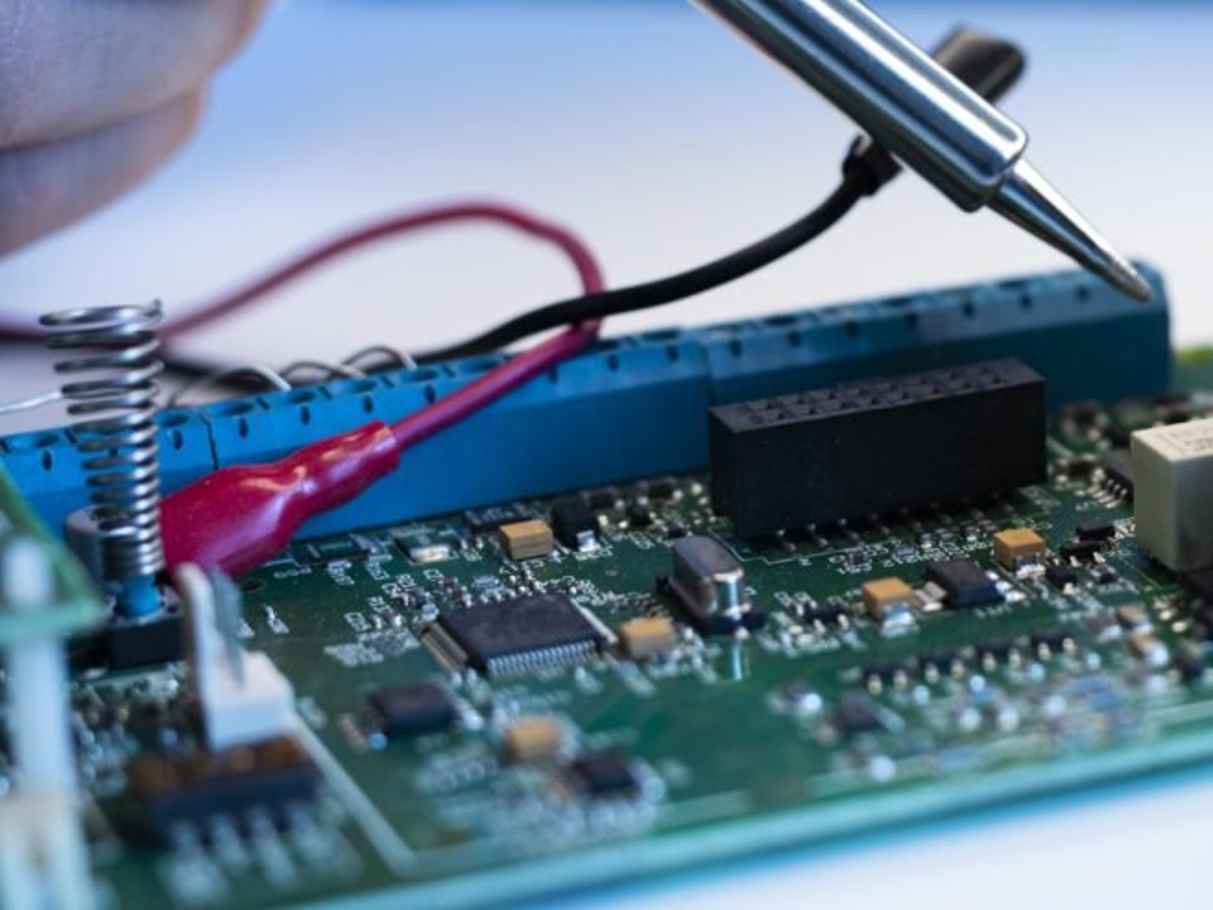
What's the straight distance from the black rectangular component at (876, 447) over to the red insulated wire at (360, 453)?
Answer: The distance of the black rectangular component at (876, 447) from the red insulated wire at (360, 453) is about 1.7 inches.
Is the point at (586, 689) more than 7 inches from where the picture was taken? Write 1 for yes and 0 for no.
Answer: 1
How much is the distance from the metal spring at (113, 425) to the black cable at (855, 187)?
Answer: The real-world distance between the metal spring at (113, 425) and the black cable at (855, 187) is approximately 3.4 inches.
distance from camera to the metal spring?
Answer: The z-distance from the camera to the metal spring is 10.2 inches.
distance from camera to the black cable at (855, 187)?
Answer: In camera coordinates, the black cable at (855, 187) has a depth of 12.6 inches.
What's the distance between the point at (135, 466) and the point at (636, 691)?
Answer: The point at (135, 466) and the point at (636, 691) are 1.7 inches apart.
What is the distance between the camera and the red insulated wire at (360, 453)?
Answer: Seen from the camera, the red insulated wire at (360, 453) lies at a depth of 11.0 inches.
